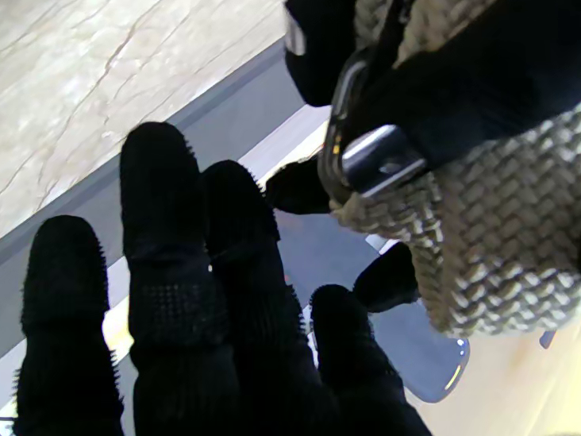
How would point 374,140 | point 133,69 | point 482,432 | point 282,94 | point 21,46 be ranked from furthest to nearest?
point 282,94 → point 482,432 → point 133,69 → point 21,46 → point 374,140

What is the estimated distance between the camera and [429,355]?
41.1 cm

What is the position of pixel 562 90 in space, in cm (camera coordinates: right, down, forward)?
(4.8, -2.2, 7.7)

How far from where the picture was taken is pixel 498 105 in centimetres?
8.0

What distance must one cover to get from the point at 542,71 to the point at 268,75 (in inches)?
18.29

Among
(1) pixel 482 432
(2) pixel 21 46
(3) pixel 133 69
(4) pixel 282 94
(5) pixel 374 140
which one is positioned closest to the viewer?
(5) pixel 374 140

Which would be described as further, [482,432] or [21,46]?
[482,432]

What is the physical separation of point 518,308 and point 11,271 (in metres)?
0.407

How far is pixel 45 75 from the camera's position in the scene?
0.259m

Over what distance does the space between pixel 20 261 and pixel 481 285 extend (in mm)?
400

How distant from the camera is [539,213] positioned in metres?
0.092

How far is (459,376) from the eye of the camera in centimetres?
41.2

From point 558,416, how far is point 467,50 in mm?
469

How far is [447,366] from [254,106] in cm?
33.6

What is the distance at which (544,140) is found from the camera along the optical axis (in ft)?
0.292

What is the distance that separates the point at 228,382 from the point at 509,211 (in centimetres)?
7.0

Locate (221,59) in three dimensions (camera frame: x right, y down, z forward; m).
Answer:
(-0.072, -0.166, 0.453)

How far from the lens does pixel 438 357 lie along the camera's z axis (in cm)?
41.2

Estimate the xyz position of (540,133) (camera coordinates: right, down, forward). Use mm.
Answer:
(50, -17, 89)

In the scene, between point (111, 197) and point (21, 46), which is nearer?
point (21, 46)

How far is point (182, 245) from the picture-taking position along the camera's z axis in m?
0.096

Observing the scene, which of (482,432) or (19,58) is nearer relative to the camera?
(19,58)

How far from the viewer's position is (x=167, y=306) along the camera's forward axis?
0.093 m
